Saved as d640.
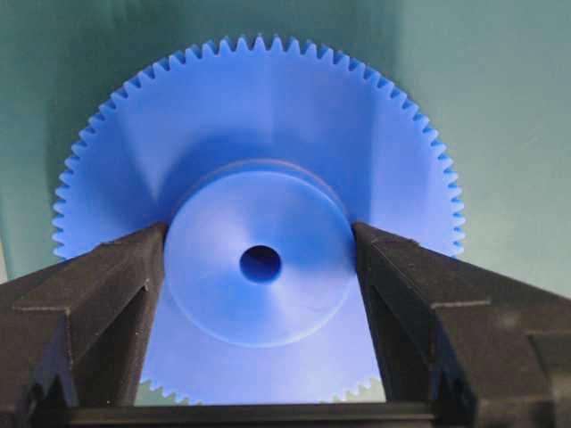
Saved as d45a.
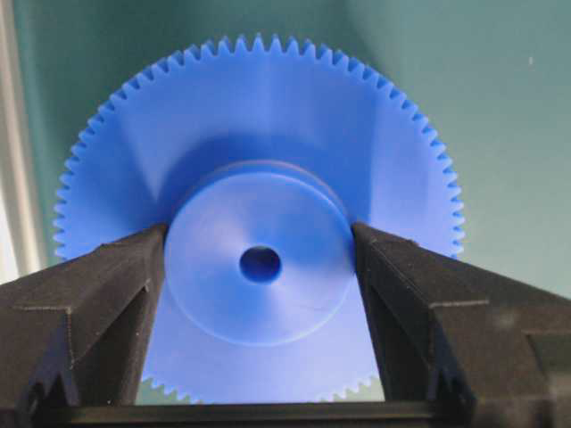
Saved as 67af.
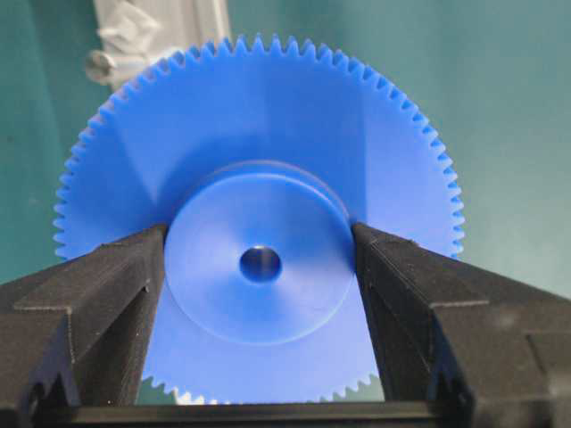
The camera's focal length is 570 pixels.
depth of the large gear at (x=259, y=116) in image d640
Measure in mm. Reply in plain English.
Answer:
From the lens, the large gear at (x=259, y=116) in image d640 is about 154 millimetres away.
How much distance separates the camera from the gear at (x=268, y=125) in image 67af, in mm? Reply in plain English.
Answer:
The gear at (x=268, y=125) in image 67af lies at roughly 159 millimetres from the camera.
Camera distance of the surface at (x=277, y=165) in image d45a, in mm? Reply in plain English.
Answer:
Seen from the camera, the surface at (x=277, y=165) in image d45a lies at a depth of 156 millimetres.
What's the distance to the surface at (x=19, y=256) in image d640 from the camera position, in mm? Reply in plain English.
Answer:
Seen from the camera, the surface at (x=19, y=256) in image d640 lies at a depth of 180 millimetres.
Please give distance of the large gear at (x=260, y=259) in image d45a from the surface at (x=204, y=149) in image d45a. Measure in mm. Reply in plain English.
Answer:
Measured point to point, the large gear at (x=260, y=259) in image d45a and the surface at (x=204, y=149) in image d45a are 36 millimetres apart.
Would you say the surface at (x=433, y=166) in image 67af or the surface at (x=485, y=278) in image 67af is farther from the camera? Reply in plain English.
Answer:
When the surface at (x=433, y=166) in image 67af and the surface at (x=485, y=278) in image 67af are compared by camera distance, the farther is the surface at (x=433, y=166) in image 67af.
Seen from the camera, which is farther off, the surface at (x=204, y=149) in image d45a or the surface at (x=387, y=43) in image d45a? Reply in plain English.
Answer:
Between the surface at (x=204, y=149) in image d45a and the surface at (x=387, y=43) in image d45a, the one lying at greater depth is the surface at (x=387, y=43) in image d45a.
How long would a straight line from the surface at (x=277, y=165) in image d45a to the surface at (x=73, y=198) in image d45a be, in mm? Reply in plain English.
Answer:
Between the surface at (x=277, y=165) in image d45a and the surface at (x=73, y=198) in image d45a, the distance is 59 millimetres.
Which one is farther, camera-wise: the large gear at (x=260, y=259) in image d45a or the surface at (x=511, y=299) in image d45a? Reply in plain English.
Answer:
Of the large gear at (x=260, y=259) in image d45a and the surface at (x=511, y=299) in image d45a, the one farther from the camera is the large gear at (x=260, y=259) in image d45a.
